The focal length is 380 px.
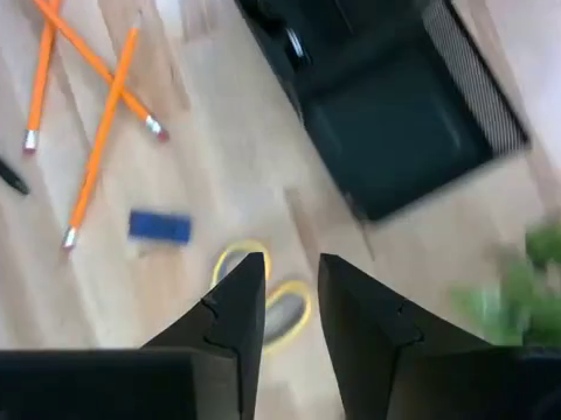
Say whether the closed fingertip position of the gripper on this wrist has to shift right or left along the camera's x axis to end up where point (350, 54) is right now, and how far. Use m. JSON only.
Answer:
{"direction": "right", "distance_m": 0.038}

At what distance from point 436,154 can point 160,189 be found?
20.4 centimetres

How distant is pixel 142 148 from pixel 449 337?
0.271 m

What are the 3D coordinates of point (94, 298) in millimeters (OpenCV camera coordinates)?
(-148, 70, 294)

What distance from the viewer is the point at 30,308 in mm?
297

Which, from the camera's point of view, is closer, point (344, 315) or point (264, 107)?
point (344, 315)

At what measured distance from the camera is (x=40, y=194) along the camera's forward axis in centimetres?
29.6

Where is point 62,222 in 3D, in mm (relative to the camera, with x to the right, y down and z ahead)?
(-174, 10, 295)

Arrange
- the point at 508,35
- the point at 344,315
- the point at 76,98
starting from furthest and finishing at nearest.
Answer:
the point at 76,98 > the point at 508,35 > the point at 344,315

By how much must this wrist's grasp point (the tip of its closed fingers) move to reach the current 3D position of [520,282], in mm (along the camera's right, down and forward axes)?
(105, 16, 69)

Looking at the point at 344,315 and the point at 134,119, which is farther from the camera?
the point at 134,119

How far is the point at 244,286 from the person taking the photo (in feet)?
0.269

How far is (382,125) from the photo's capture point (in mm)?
274

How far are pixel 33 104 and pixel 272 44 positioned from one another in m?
0.195

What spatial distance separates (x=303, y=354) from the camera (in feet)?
0.935

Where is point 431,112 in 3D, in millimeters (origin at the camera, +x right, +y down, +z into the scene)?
(106, -69, 271)

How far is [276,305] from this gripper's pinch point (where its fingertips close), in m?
0.184

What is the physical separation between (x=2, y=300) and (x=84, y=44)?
21.6 cm

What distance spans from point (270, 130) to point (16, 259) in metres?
0.231

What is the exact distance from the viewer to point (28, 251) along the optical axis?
0.297m

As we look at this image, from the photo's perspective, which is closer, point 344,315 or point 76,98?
point 344,315

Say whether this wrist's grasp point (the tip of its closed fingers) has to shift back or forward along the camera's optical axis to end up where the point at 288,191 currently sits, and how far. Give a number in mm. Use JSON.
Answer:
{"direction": "forward", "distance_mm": 173}

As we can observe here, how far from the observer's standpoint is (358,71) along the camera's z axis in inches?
10.65

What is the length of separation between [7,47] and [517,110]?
1.286 ft

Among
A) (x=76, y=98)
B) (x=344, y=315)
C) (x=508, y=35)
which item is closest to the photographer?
(x=344, y=315)

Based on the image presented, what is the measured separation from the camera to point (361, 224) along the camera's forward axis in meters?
0.279

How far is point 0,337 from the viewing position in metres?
0.299
